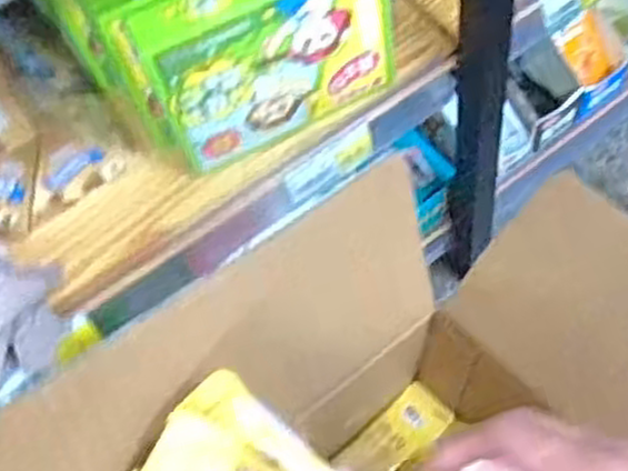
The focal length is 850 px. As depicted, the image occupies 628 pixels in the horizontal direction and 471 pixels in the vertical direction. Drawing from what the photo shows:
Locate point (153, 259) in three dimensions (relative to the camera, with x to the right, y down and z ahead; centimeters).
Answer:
(-11.9, 1.8, 65.6)

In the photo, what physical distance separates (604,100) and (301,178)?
0.46 m

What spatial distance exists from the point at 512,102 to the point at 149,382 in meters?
0.62

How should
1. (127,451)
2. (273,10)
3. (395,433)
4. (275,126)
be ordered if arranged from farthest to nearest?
(275,126) > (273,10) > (395,433) > (127,451)

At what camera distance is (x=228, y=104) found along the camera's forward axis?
0.61 m

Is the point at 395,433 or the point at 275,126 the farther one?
the point at 275,126

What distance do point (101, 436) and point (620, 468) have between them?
0.657 feet

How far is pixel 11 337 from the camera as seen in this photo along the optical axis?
23.15 inches

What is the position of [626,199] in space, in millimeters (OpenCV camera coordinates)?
(393, -46, 1039)

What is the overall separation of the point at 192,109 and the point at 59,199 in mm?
131

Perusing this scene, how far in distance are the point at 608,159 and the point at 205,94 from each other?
64.6 centimetres

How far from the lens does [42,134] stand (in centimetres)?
60.2

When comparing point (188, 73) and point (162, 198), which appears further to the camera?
point (162, 198)

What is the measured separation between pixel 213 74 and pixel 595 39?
0.53m

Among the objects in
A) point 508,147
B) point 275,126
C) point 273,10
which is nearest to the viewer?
point 273,10

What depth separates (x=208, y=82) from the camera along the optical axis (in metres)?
0.58

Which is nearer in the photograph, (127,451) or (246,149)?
(127,451)

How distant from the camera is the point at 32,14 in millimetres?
720

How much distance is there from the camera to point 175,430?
330 millimetres

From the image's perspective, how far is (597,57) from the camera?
0.94 m

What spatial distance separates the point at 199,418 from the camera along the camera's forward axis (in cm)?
33.0

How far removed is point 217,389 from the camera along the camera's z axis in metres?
0.33

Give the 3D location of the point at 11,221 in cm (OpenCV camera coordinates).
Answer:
(-21.2, -0.9, 63.2)
